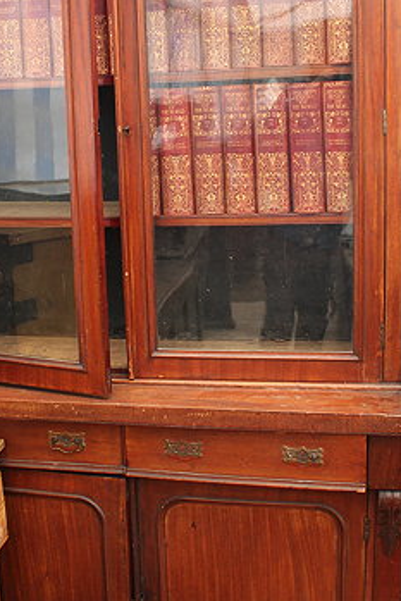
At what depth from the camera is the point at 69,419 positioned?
192 centimetres

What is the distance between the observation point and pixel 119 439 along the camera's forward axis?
1957 millimetres

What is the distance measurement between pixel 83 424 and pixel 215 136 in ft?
2.34

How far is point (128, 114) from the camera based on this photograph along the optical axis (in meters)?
1.82

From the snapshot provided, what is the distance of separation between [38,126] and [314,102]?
2.00ft

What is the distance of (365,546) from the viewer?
1.93 meters

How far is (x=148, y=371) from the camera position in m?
1.96

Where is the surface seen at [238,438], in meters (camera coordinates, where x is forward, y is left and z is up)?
(1.90, -0.08, -0.30)

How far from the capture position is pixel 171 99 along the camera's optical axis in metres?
1.86

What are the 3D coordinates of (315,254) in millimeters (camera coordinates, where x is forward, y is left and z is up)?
(1892, -252, 102)

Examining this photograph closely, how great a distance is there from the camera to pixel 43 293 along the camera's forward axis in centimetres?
196

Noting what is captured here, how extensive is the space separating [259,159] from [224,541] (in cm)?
87

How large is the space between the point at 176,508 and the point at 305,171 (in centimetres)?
82

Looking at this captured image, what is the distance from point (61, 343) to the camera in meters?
1.95

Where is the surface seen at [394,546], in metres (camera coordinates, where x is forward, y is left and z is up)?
(1.92, -0.42, -0.53)

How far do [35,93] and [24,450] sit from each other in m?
0.82

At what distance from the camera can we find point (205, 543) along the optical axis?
1994mm

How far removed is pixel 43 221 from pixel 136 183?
0.78 feet
